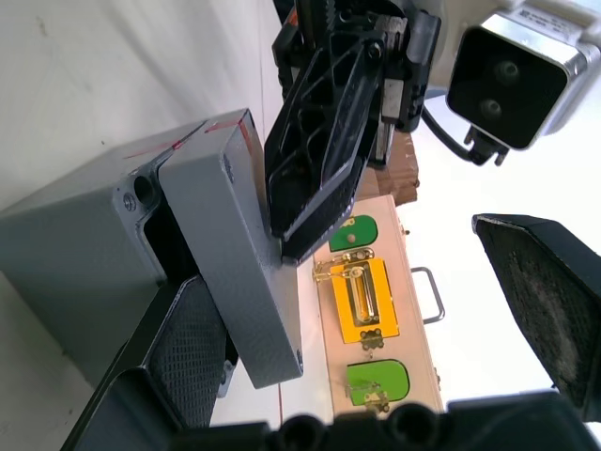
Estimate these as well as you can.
Check if pixel <412, 378> is closer to camera than pixel <342, 157>.
A) Yes
B) No
Answer:
B
If I drew a straight line from the box at <75, 250> to pixel <412, 378>, how long would it be?
A) 6.3 centimeters
B) 22.0 centimeters
C) 11.8 centimeters
D) 41.1 centimeters
Answer:
D
Is the box at <75, 250> more distant from the camera than 4 centimeters?
A) No
B) Yes
Answer:
B
Could you work out the distance between pixel <342, 157> and pixel <404, 344>?
A) 20.4 centimeters
B) 37.7 centimeters
Answer:
B
